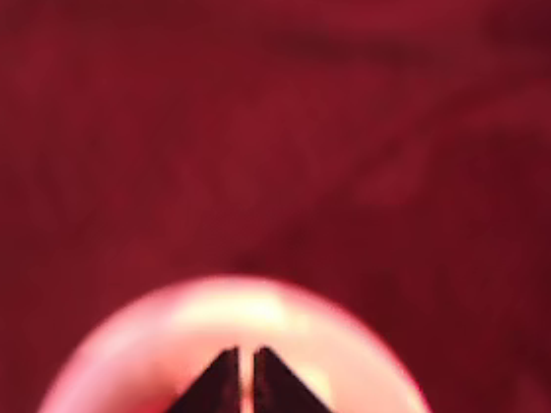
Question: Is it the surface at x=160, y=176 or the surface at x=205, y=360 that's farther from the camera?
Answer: Looks like the surface at x=160, y=176.

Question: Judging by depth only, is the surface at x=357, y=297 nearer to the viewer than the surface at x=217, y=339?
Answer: no

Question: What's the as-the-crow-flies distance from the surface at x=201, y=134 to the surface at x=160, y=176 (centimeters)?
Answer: I get 1.9cm.

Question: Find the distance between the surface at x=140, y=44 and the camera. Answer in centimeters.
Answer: About 28.9cm.

